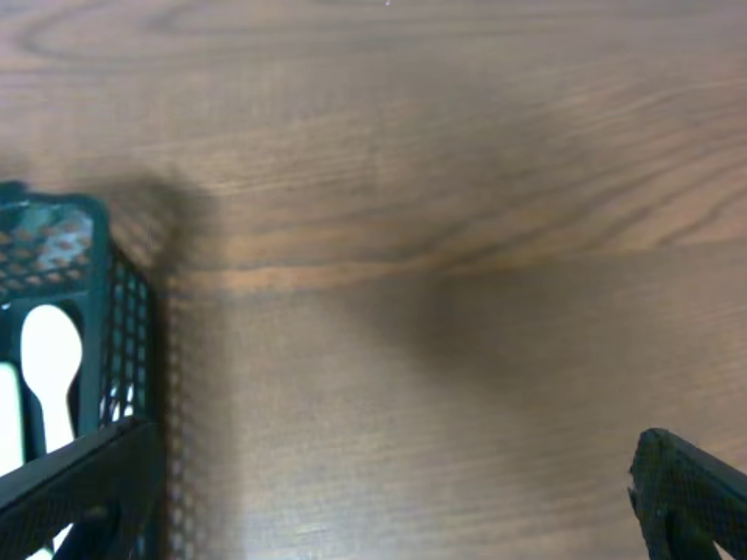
gripper has to go right for the black basket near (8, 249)?
(A) Yes
(B) No
Answer:
B
Camera distance of the black basket?
(A) 0.435 metres
(B) 0.268 metres
Answer:
B
